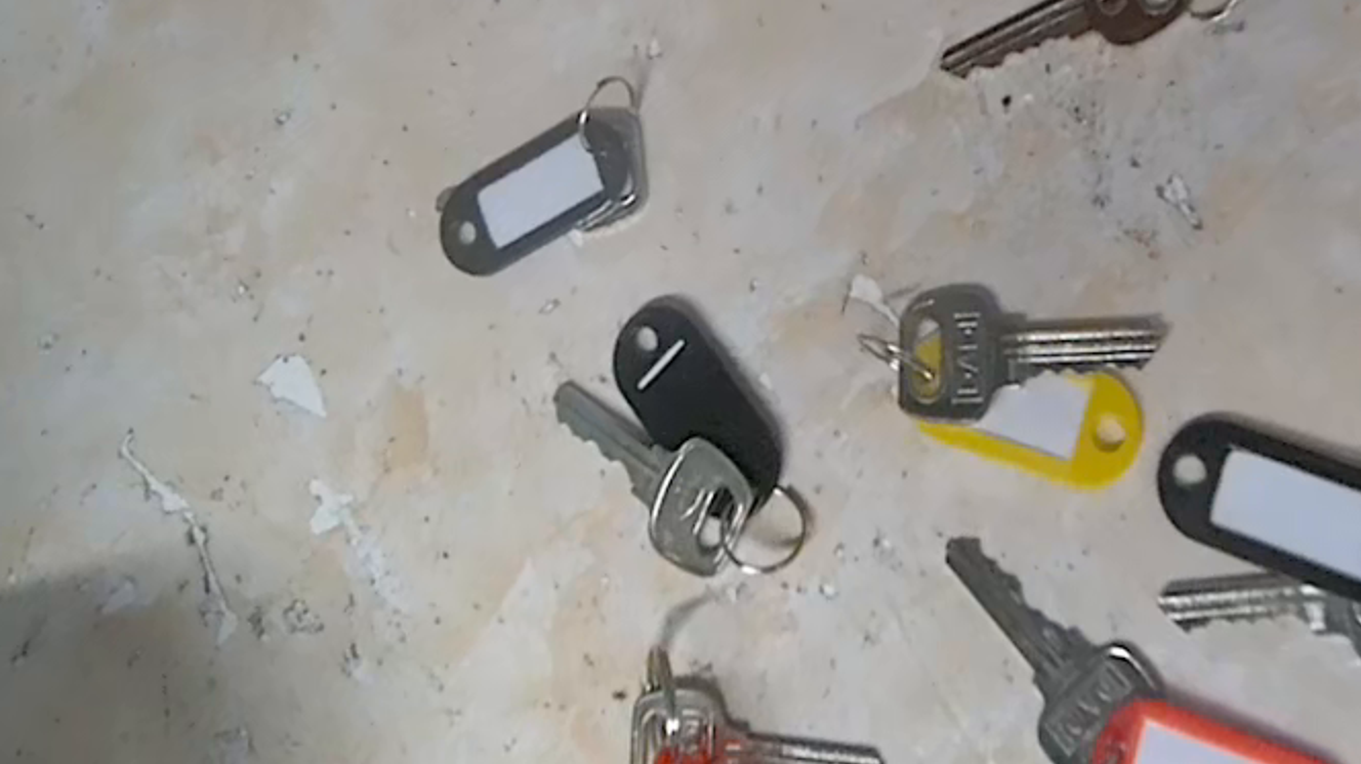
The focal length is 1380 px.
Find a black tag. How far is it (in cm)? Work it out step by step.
Pixel: (671, 363)
Edge pixels: (632, 320), (765, 497)
Apparent size = sqrt((765 - 632)^2 + (497 - 320)^2) = 221 px
Actual size ≈ 4.7 cm
Depth = focal length * actual size / apparent size = 1380 * 4.7 / 221 = 29.3 cm
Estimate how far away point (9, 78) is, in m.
0.375
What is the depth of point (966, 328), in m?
0.283
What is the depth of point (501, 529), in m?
0.305
